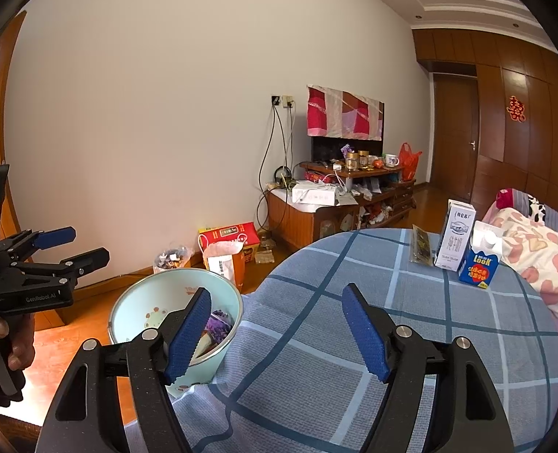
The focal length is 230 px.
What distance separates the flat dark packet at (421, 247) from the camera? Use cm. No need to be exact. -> Roughly 40cm.
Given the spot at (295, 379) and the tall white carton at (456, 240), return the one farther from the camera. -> The tall white carton at (456, 240).
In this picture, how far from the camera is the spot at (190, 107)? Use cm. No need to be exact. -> That's 111cm.
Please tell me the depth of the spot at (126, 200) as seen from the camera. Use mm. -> Roughly 1083mm.
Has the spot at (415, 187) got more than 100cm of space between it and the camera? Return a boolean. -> True
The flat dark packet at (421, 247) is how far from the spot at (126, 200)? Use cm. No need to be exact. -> Straight line: 137cm.
